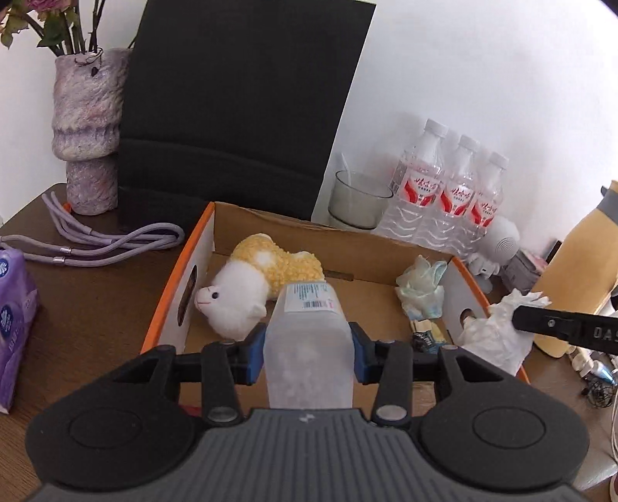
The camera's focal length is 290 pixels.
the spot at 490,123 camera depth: 35.3 centimetres
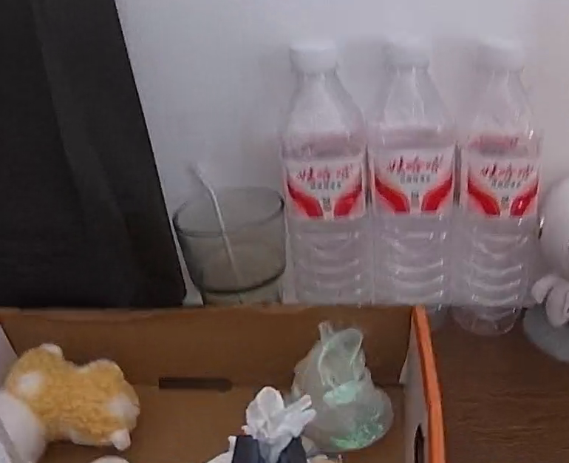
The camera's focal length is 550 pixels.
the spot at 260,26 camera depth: 38.8 centimetres
